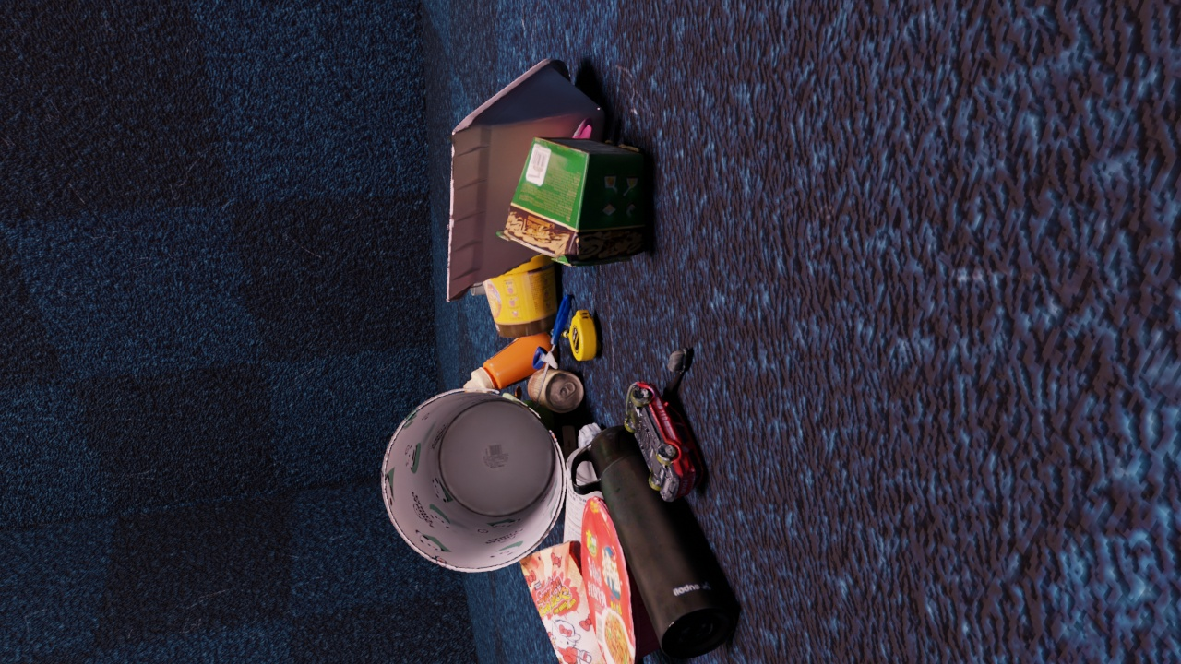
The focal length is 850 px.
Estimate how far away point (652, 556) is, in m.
0.773
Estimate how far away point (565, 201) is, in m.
0.778
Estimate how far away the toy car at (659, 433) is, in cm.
79.0
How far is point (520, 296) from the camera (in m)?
1.173
